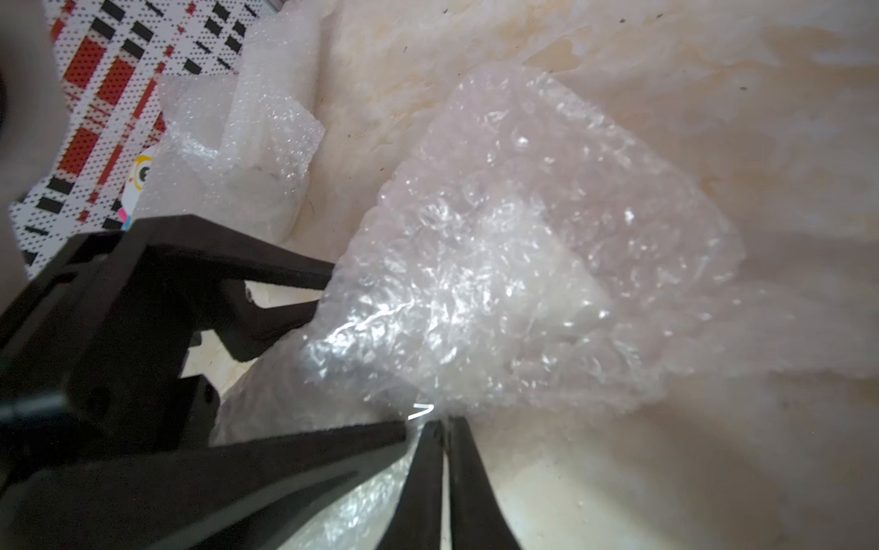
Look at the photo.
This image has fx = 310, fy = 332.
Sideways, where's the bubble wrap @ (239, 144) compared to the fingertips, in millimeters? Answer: left 198mm
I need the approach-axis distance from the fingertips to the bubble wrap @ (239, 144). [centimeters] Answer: 25.1cm
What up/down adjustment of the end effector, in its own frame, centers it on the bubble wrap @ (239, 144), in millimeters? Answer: up 57mm
